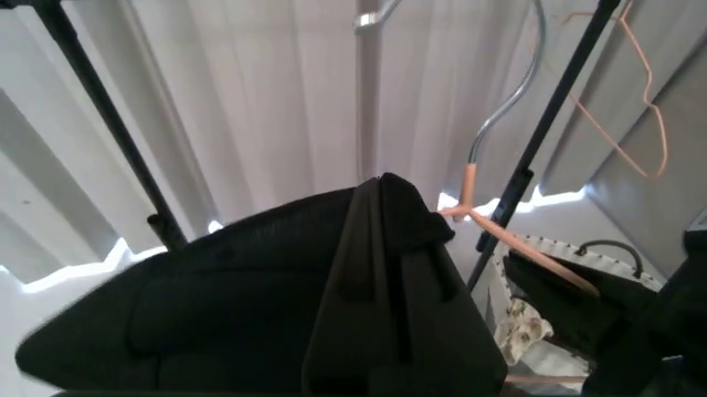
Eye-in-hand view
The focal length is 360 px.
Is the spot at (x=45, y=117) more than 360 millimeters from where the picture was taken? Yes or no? Yes
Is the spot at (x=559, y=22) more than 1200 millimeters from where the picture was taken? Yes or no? No
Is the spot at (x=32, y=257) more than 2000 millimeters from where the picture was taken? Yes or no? No
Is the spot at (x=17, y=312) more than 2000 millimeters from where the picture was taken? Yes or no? No
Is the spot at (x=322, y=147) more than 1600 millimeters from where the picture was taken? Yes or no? No
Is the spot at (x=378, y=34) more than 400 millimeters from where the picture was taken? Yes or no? Yes
